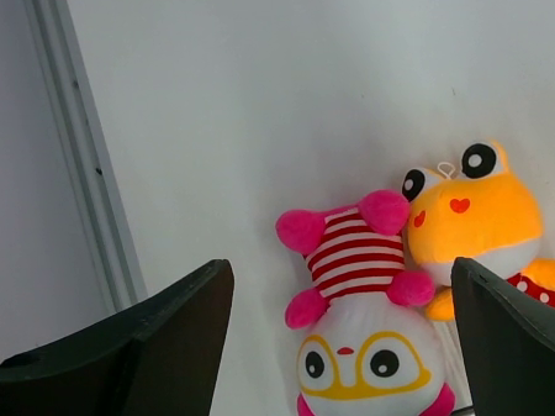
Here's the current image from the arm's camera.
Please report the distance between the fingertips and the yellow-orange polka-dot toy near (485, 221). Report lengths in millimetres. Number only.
229
